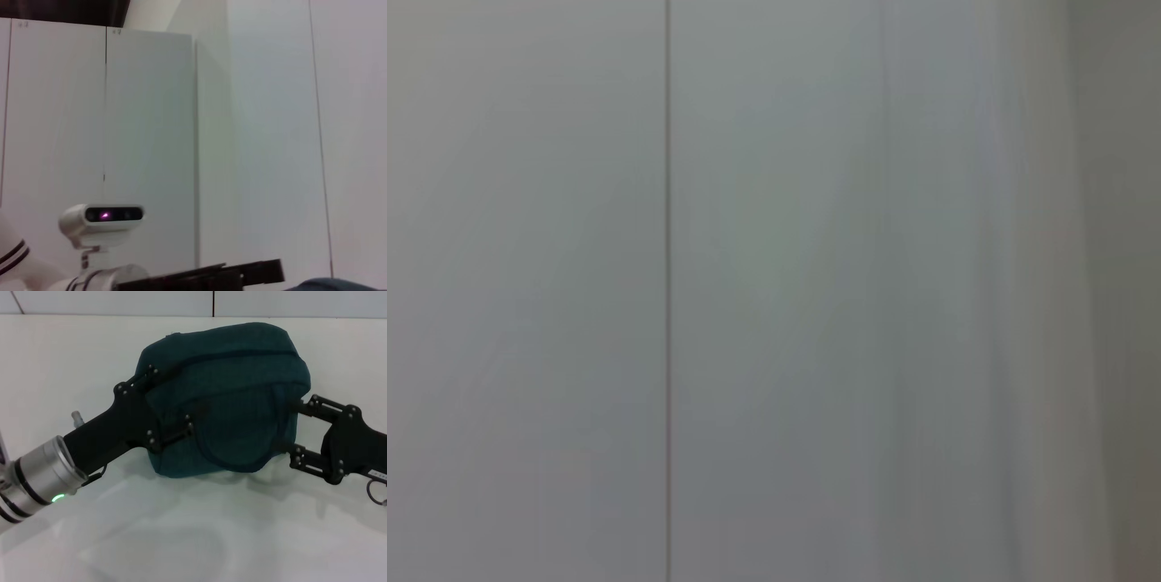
200 mm — is the pale panelled wall at (434, 261) closer than that to the camera? (Y/N)
N
depth check: the spot at pixel (759, 435) vs the spot at pixel (416, 581), which is farther
The spot at pixel (759, 435)
Say the depth of the spot at pixel (1047, 244). Give it in mm. A rough figure will do.
1510 mm
Estimate depth: the spot at pixel (1074, 171). Give it in mm. A rough figure will do.
1702 mm
